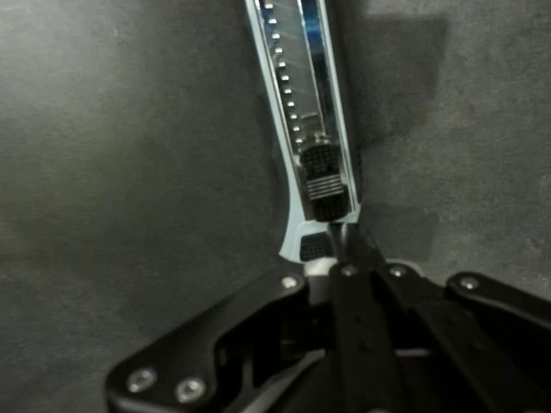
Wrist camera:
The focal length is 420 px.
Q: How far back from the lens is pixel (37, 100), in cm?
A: 18.0
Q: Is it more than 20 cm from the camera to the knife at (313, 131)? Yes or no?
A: no
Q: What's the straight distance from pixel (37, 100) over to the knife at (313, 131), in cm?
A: 11.9
